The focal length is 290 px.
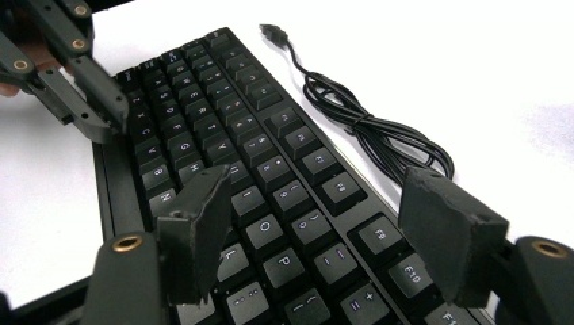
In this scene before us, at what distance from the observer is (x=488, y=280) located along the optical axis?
0.063 metres

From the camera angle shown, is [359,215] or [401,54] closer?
[359,215]

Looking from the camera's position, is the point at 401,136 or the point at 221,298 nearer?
the point at 221,298

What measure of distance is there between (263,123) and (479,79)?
15.0cm

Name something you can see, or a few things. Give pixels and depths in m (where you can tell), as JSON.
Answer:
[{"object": "cable", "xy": [366, 129]}, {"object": "keys", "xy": [224, 129], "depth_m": 0.182}, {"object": "loose USB plug", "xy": [271, 30], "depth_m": 0.259}]

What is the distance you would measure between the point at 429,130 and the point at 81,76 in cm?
20.1

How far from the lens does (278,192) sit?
14.1 cm

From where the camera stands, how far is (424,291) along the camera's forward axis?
106 millimetres

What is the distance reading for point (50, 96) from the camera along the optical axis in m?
0.153

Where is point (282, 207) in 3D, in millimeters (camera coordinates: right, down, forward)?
(-2, 20, 136)

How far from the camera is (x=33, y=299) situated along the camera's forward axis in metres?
0.149

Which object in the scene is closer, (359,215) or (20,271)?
(359,215)

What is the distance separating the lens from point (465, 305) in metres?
0.067

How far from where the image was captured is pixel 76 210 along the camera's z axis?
0.179m

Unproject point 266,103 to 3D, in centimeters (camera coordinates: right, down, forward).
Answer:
(-1.3, -3.8, 18.4)

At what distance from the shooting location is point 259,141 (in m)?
0.164

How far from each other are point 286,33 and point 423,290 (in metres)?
0.237
